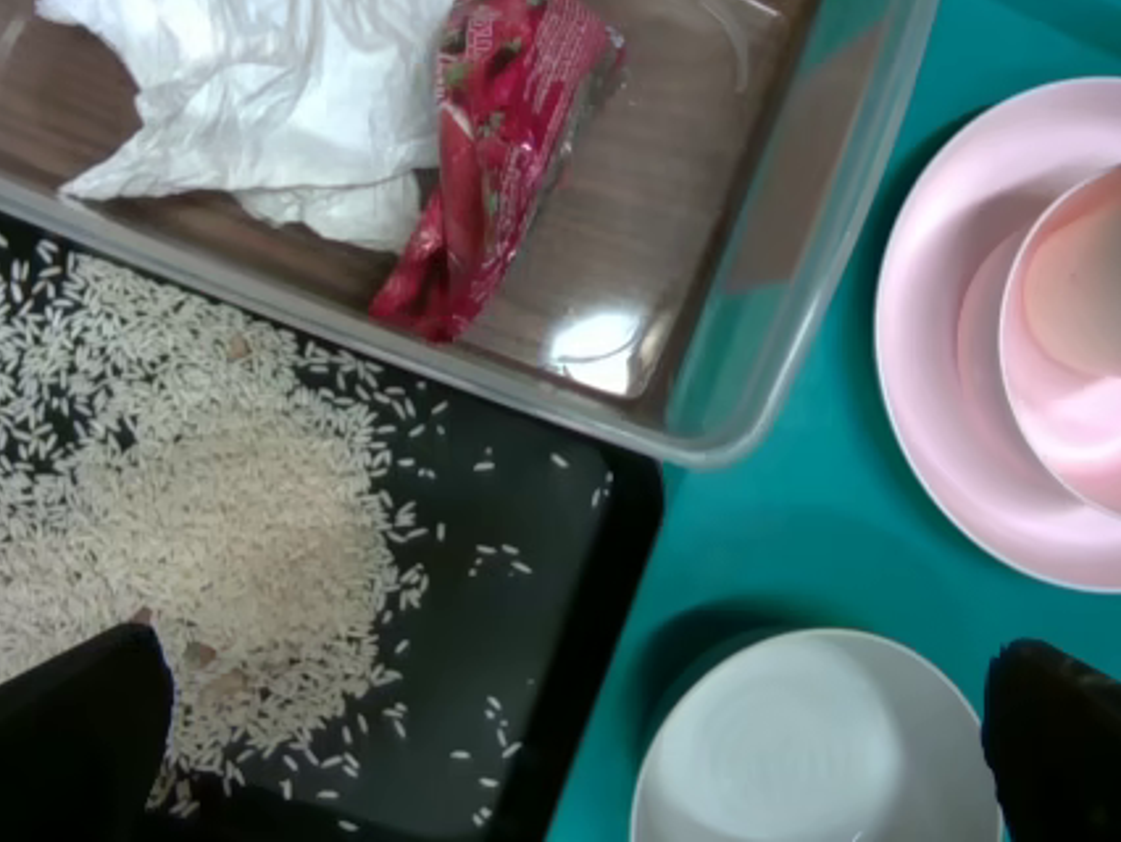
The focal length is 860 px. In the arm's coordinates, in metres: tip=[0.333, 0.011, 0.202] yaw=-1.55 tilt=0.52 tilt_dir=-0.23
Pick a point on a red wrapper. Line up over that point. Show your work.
Red wrapper: at (503, 146)
Spot straight below the gripper: (497, 492)
Error right in the image ~ -0.002 m
Error up in the image ~ 0.105 m
Image right, in the arm's axes = (cos(yaw), sin(yaw)) = (cos(-1.55), sin(-1.55)) = (0.021, -1.000)
Image up, in the arm's axes = (-sin(yaw), cos(yaw)) = (1.000, 0.021)
Move = error right * image right + error up * image up = -0.002 * (0.021, -1.000) + 0.105 * (1.000, 0.021) = (0.105, 0.004) m
New position = tip + move = (0.333, 0.011) + (0.105, 0.004) = (0.438, 0.015) m
Distance to move = sqrt(0.105**2 + 0.004**2) = 0.105 m
Lined up to begin with (within 0.02 m)? 0.105 >= 0.02, so no
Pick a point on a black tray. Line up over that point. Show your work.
Black tray: at (527, 582)
Spot straight below the gripper: (497, 492)
Error right in the image ~ 0.011 m
Error up in the image ~ -0.032 m
Image right, in the arm's axes = (cos(yaw), sin(yaw)) = (cos(-1.55), sin(-1.55)) = (0.021, -1.000)
Image up, in the arm's axes = (-sin(yaw), cos(yaw)) = (1.000, 0.021)
Move = error right * image right + error up * image up = 0.011 * (0.021, -1.000) + (-0.032) * (1.000, 0.021) = (-0.032, -0.012) m
New position = tip + move = (0.333, 0.011) + (-0.032, -0.012) = (0.301, -0.001) m
Distance to move = sqrt((-0.032)**2 + (-0.012)**2) = 0.034 m
Lined up to begin with (within 0.02 m)? 0.034 >= 0.02, so no
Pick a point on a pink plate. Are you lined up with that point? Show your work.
Pink plate: at (974, 474)
Spot straight below the gripper: (497, 492)
Error right in the image ~ 0.173 m
Error up in the image ~ 0.006 m
Image right, in the arm's axes = (cos(yaw), sin(yaw)) = (cos(-1.55), sin(-1.55)) = (0.021, -1.000)
Image up, in the arm's axes = (-sin(yaw), cos(yaw)) = (1.000, 0.021)
Move = error right * image right + error up * image up = 0.173 * (0.021, -1.000) + 0.006 * (1.000, 0.021) = (0.010, -0.173) m
New position = tip + move = (0.333, 0.011) + (0.010, -0.173) = (0.343, -0.162) m
Distance to move = sqrt(0.010**2 + (-0.173)**2) = 0.173 m
Lined up (within 0.02 m)? 0.173 >= 0.02, so no
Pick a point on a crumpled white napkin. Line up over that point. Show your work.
Crumpled white napkin: at (303, 40)
Spot straight below the gripper: (497, 492)
Error right in the image ~ -0.062 m
Error up in the image ~ 0.142 m
Image right, in the arm's axes = (cos(yaw), sin(yaw)) = (cos(-1.55), sin(-1.55)) = (0.021, -1.000)
Image up, in the arm's axes = (-sin(yaw), cos(yaw)) = (1.000, 0.021)
Move = error right * image right + error up * image up = -0.062 * (0.021, -1.000) + 0.142 * (1.000, 0.021) = (0.141, 0.065) m
New position = tip + move = (0.333, 0.011) + (0.141, 0.065) = (0.474, 0.076) m
Distance to move = sqrt(0.141**2 + 0.065**2) = 0.155 m
Lined up to begin with (within 0.02 m)? 0.155 >= 0.02, so no
